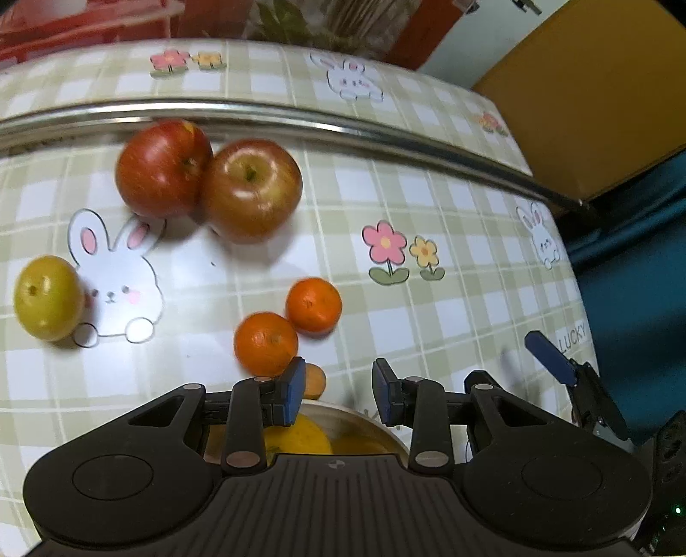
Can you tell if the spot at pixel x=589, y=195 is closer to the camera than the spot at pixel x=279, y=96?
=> no
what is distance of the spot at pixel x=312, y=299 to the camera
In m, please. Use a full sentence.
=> The distance between the lens and the spot at pixel x=312, y=299 is 0.185 m.
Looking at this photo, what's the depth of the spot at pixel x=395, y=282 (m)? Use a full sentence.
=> The scene depth at the spot at pixel x=395, y=282 is 0.244 m.
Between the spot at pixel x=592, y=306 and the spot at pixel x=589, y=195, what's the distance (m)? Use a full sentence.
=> Measured point to point, the spot at pixel x=592, y=306 and the spot at pixel x=589, y=195 are 0.212 m apart.
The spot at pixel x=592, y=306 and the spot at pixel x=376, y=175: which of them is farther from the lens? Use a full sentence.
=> Between the spot at pixel x=592, y=306 and the spot at pixel x=376, y=175, the more distant from the lens is the spot at pixel x=592, y=306.
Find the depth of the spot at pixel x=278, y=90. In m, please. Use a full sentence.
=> The spot at pixel x=278, y=90 appears at a camera distance of 0.257 m.
